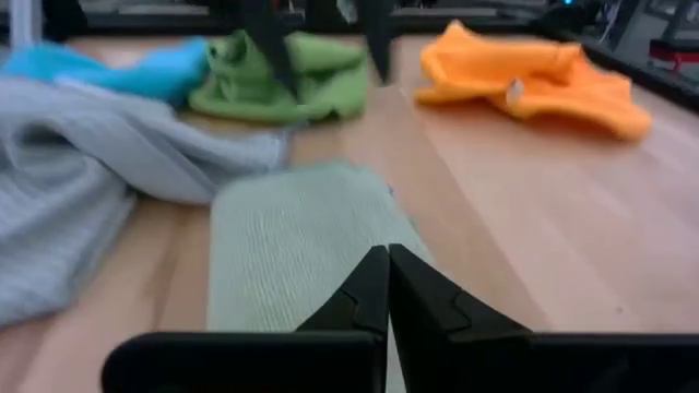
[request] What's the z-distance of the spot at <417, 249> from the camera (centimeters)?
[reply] The spot at <417, 249> sits about 20.5 cm away.
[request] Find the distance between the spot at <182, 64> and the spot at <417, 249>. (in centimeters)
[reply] Around 27.9 cm, point to point.
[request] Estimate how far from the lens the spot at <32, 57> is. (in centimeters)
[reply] Maybe 31.1 cm.
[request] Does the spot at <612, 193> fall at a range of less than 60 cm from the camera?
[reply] Yes.
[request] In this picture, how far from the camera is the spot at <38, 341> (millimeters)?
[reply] Close to 158 mm.
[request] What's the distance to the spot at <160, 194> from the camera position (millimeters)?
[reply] That's 217 mm.
